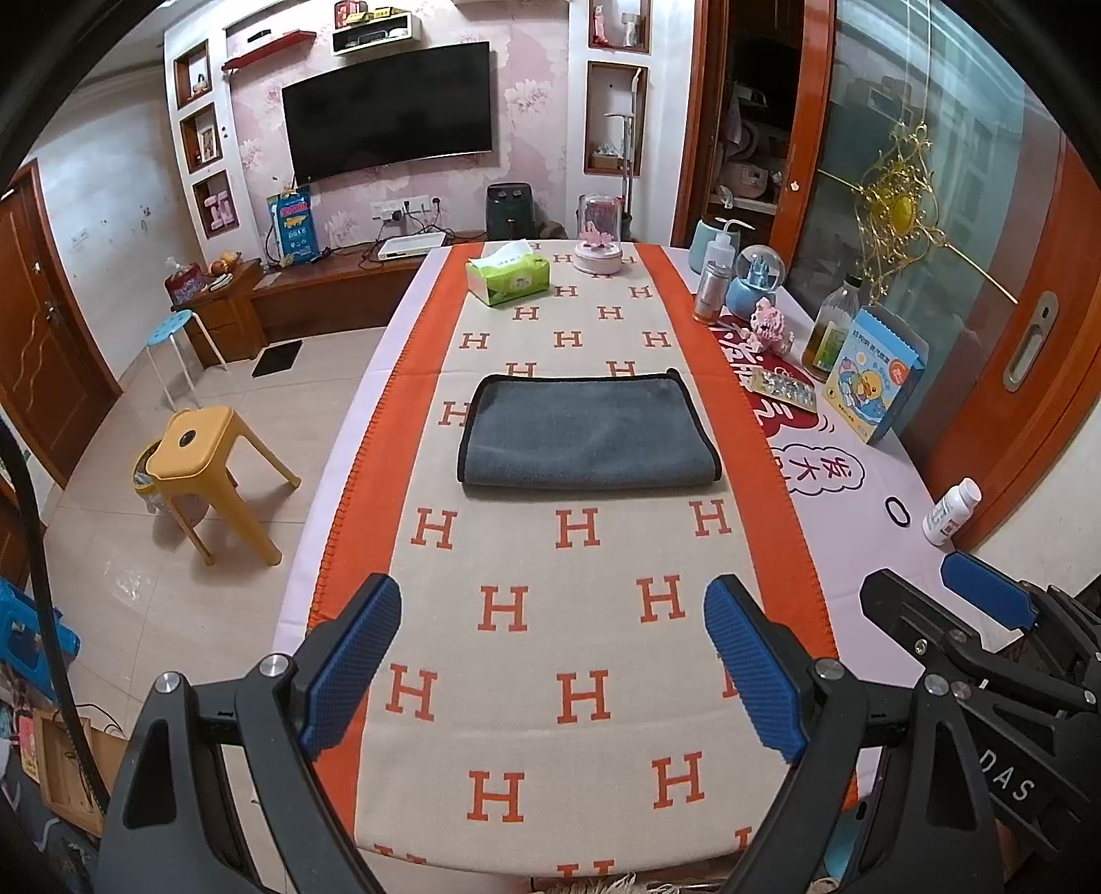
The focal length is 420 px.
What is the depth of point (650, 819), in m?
0.247
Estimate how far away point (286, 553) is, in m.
1.216
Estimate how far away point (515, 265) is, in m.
0.715
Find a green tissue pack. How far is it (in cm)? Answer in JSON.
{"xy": [514, 271], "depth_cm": 70.7}
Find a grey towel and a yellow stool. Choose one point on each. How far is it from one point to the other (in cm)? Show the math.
Grey towel: at (621, 432), depth ~ 50.5 cm
Yellow stool: at (189, 461), depth ~ 87.9 cm
Difference in the image plane ~ 110.5 cm
Depth difference = 87.9 - 50.5 = 37.4 cm
Distance = sqrt(difference in the image plane**2 + depth difference**2) = sqrt(110.5**2 + 37.4**2) = 116.7 cm
